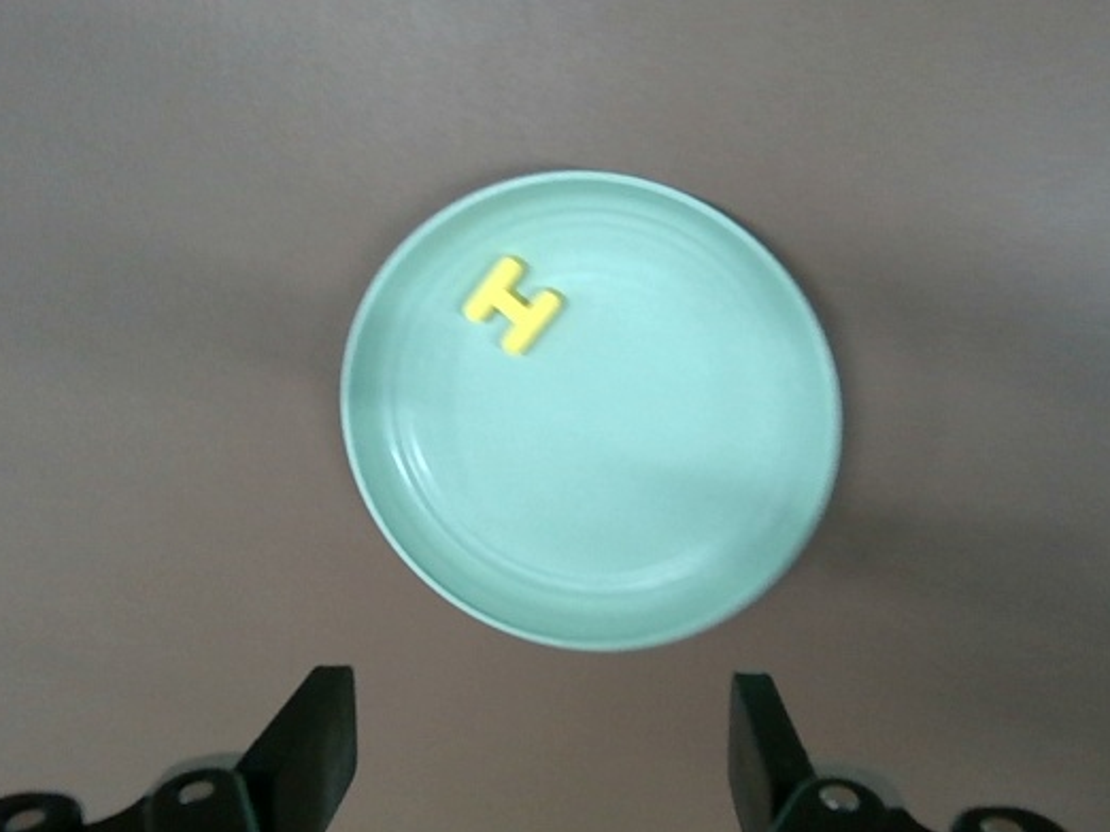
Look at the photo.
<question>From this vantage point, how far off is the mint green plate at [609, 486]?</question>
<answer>Somewhere near 14.1 in.</answer>
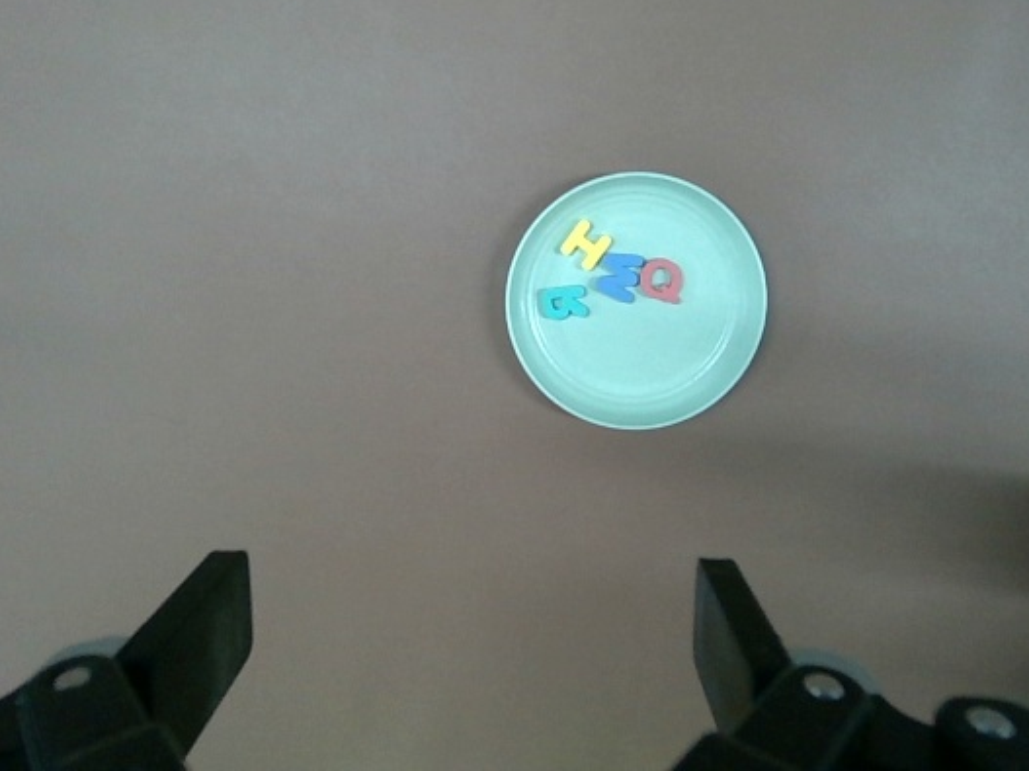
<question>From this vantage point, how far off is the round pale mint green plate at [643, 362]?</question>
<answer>Somewhere near 23.9 in.</answer>
